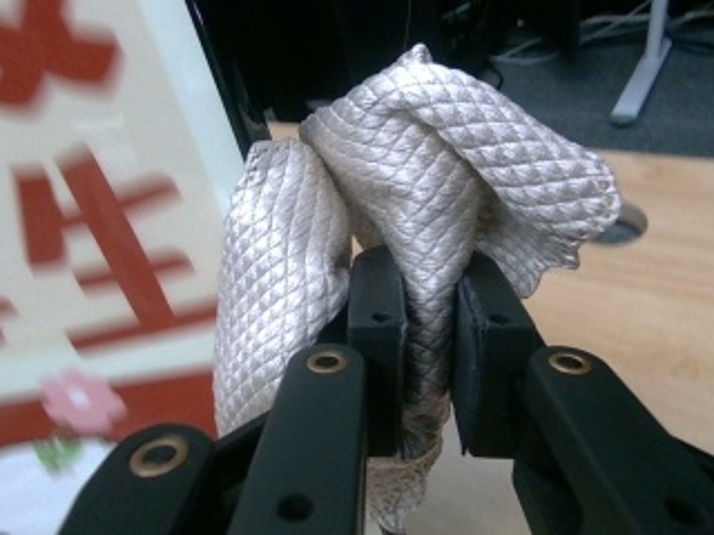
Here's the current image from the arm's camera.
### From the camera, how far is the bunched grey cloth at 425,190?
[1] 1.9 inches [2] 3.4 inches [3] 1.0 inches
[2]

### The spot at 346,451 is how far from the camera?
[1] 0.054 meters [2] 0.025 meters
[1]

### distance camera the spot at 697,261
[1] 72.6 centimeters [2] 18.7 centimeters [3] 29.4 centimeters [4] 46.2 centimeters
[3]

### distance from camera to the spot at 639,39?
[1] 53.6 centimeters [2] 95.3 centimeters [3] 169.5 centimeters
[3]

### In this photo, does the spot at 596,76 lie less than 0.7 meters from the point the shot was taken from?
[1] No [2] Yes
[1]

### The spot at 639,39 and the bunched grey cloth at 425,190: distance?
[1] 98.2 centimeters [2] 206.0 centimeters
[2]

